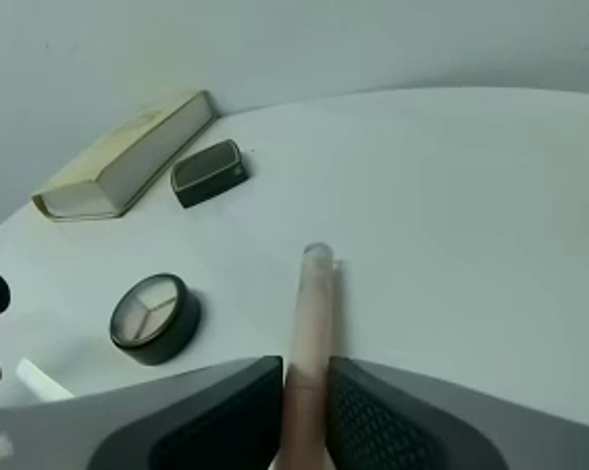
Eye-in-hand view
Question: Check: the spot at 562,107 nearer than 0.09 m to camera? True or false?
Answer: False.

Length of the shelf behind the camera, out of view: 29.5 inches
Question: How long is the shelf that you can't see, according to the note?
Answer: The note gives the shelf's length as 29.5 inches.

Question: How far away does the spot at 525,196 sit from the point where this was shot, in meters?
Answer: 0.156 m.

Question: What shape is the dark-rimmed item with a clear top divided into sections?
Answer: It is round, like a short cylinder.

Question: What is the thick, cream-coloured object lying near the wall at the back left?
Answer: A book or book-like box

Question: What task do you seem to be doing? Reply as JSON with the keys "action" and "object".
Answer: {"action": "gripping", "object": "slim pinkish tube"}

